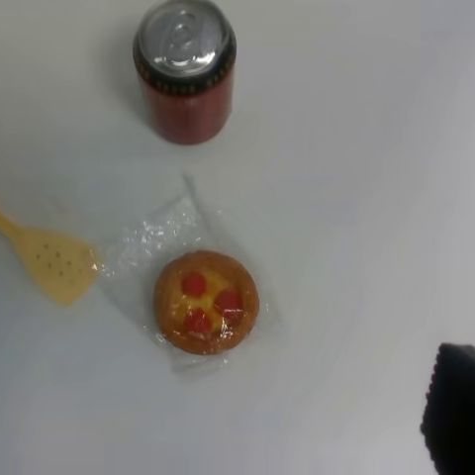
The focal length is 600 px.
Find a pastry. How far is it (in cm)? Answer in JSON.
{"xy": [206, 301], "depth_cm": 41.1}
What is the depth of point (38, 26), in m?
0.493
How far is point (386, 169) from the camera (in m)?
0.455
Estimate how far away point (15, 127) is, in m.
0.476
